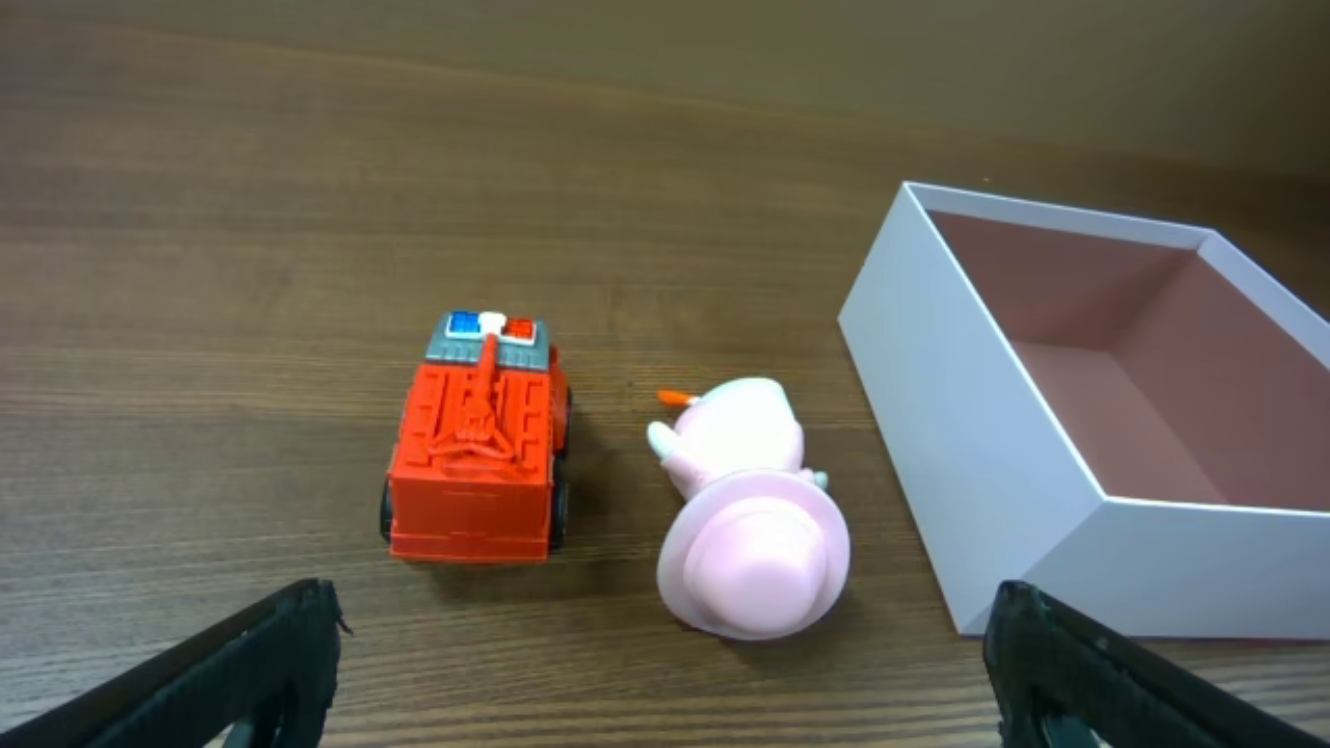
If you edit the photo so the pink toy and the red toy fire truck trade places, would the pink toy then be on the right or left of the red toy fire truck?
left
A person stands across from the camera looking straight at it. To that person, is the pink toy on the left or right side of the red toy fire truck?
left
